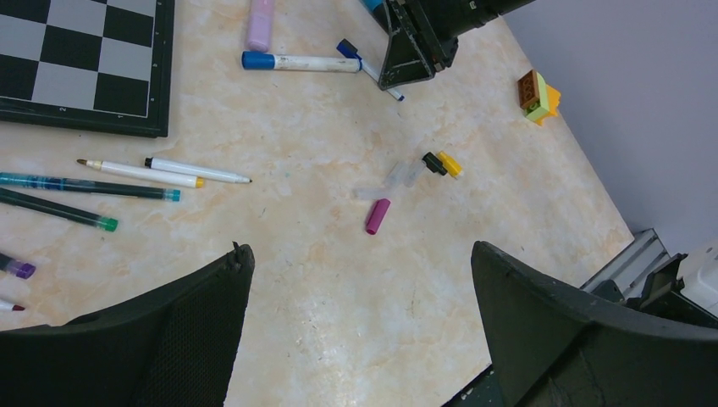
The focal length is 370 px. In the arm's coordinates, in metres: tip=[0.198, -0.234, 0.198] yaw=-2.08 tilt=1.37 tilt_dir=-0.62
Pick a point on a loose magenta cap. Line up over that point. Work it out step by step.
Loose magenta cap: pixel (378, 216)
Spot straight below the gripper: (259, 320)
Gap right in the image ≈ 0.104 m
Gap up in the image ≈ 0.109 m
Image right, in the arm's axes = (cos(yaw), sin(yaw)) = (cos(-2.08), sin(-2.08)) = (-0.487, -0.873)
Image up, in the arm's axes = (-sin(yaw), cos(yaw)) = (0.873, -0.487)
Move = gap right · image right + gap up · image up = 0.104 · (-0.487, -0.873) + 0.109 · (0.873, -0.487) = (0.045, -0.144) m
New position = tip + move = (0.198, -0.234) + (0.045, -0.144) = (0.243, -0.378) m
Distance to move = √(0.045² + (-0.144)²) = 0.151 m
Already lined up (within 0.02 m)? 0.151 ≥ 0.02, so no
